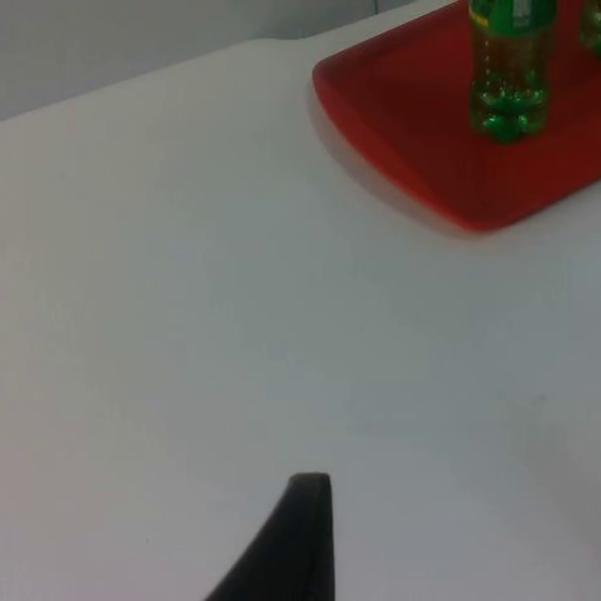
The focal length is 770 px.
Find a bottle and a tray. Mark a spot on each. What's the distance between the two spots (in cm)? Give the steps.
Bottle: at (510, 94), depth ≈ 57.4 cm
Tray: at (392, 93), depth ≈ 65.8 cm
Gap in the image plane ≈ 8.7 cm
Depth gap = 65.8 - 57.4 = 8.4 cm
Distance = √(gap in the image plane² + depth gap²) = √(8.7² + 8.4²) = 12.1 cm
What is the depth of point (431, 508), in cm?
42.1
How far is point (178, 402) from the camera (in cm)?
48.4
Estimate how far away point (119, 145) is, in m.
0.662
